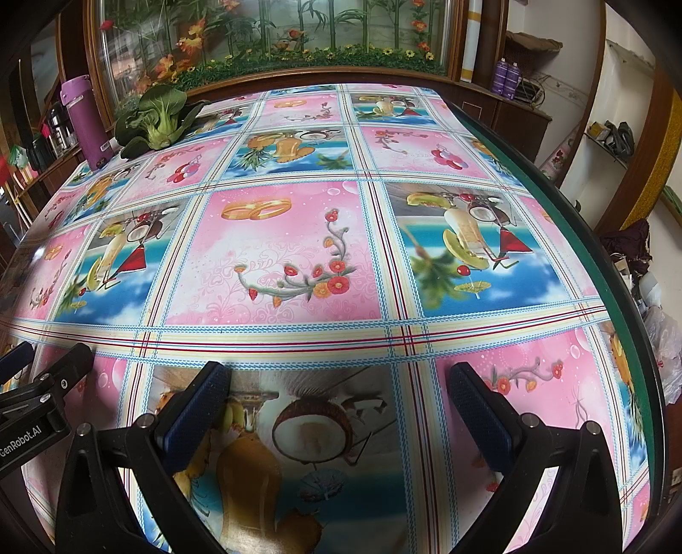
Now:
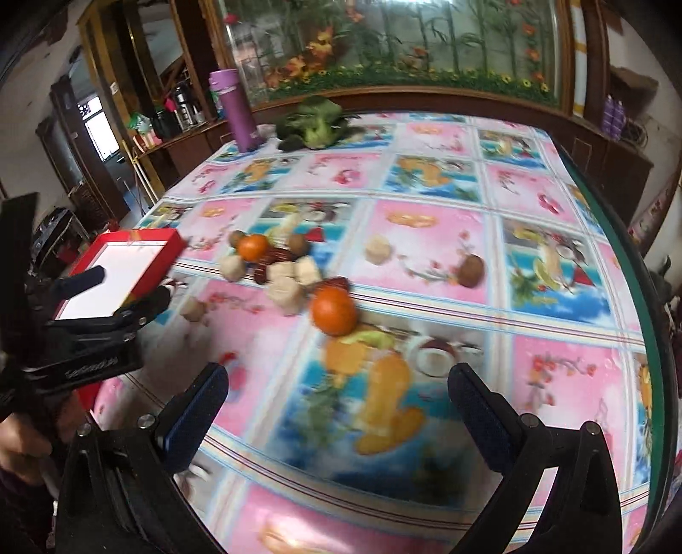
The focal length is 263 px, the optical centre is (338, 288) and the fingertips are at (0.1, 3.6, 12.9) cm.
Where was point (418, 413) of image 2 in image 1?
[308, 521]
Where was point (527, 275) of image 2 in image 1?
[437, 256]
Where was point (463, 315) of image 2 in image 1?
[343, 345]
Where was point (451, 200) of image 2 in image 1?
[312, 173]
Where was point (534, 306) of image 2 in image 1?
[458, 301]
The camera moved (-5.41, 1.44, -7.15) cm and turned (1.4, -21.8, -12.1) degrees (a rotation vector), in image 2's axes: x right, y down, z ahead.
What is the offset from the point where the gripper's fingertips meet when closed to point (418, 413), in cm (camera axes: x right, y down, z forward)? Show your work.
In image 1: (308, 521)
Lens distortion: too large to triangulate
Estimated depth ~ 14.5 cm
Right of the camera ~ 5.0 cm
Down from the camera ~ 7.8 cm
From the fingertips = (right, down, depth) - fingertips = (5.0, 7.8, 14.5) - (0.1, 3.6, 12.9) = (4.9, 4.2, 1.6) cm
Is that point where the fingertips would close? no
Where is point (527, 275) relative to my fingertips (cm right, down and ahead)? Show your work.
In image 1: (437, 256)
Lens distortion: too large to triangulate
Estimated depth ~ 19.3 cm
Right of the camera ~ 17.2 cm
Down from the camera ~ -1.1 cm
From the fingertips = (right, down, depth) - fingertips = (17.2, -1.1, 19.3) - (0.1, 3.6, 12.9) = (17.1, -4.7, 6.4) cm
Is that point where the fingertips would close? no
